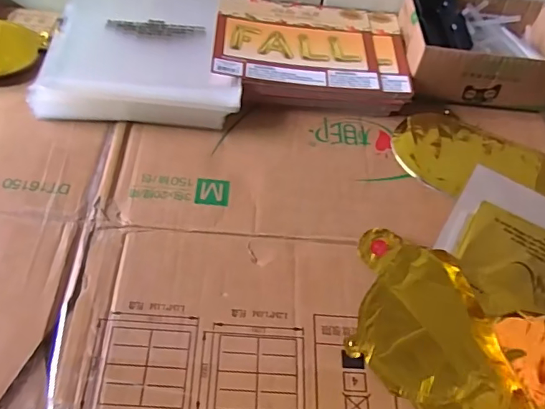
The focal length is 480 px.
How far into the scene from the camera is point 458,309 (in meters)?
0.42

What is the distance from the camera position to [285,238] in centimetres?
45.9

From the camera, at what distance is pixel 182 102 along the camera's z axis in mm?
516

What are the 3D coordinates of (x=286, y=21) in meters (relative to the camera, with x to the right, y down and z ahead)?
(0.017, -0.236, 0.634)

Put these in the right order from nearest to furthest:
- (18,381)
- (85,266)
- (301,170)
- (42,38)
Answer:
1. (18,381)
2. (85,266)
3. (301,170)
4. (42,38)

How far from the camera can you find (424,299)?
0.43 metres

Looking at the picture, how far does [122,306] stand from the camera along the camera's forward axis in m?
0.40

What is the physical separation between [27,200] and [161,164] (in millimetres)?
136

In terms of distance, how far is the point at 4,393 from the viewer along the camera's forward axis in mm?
351

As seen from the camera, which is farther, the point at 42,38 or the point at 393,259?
the point at 42,38

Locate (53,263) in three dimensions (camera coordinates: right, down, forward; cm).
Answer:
(-19.8, 5.4, 42.1)

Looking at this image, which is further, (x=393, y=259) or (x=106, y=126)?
(x=106, y=126)

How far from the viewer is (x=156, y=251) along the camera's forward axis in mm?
437

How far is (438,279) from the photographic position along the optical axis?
437mm

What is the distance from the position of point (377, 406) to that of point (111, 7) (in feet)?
1.82

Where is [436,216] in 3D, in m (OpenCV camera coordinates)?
(0.166, 0.013, 0.492)

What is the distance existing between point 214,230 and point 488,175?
0.30m

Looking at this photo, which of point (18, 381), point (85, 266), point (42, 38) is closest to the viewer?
point (18, 381)

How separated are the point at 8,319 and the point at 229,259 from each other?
0.19m

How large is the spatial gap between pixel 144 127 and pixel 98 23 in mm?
164

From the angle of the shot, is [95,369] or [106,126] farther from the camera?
[106,126]

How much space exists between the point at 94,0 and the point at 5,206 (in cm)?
30.7

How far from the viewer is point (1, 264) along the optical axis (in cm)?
41.2
